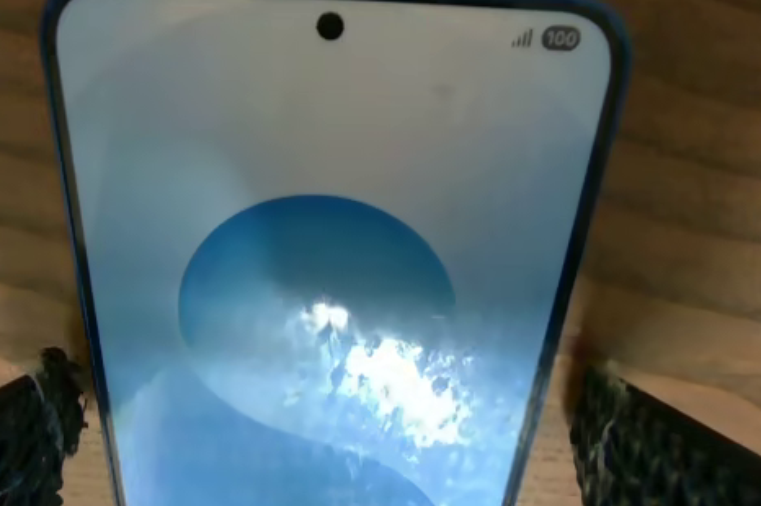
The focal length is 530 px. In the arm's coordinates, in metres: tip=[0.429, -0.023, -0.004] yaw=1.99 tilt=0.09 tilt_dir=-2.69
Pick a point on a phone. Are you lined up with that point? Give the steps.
Phone: at (325, 248)
Spot straight below the gripper: (324, 403)
Error right in the picture ≈ 0.000 m
Error up in the picture ≈ 0.034 m
Picture right, in the arm's axes = (cos(yaw), sin(yaw)) = (cos(1.99), sin(1.99)) = (-0.407, 0.913)
Picture up, in the arm's axes = (-sin(yaw), cos(yaw)) = (-0.913, -0.407)
Move = error right × picture right + error up × picture up = 0.000 × (-0.407, 0.913) + 0.034 × (-0.913, -0.407) = (-0.031, -0.014) m
New position = tip + move = (0.429, -0.023) + (-0.031, -0.014) = (0.398, -0.037) m
Length of the move = √((-0.031)² + (-0.014)²) = 0.034 m
Lined up (within 0.02 m)? 0.034 ≥ 0.02, so no
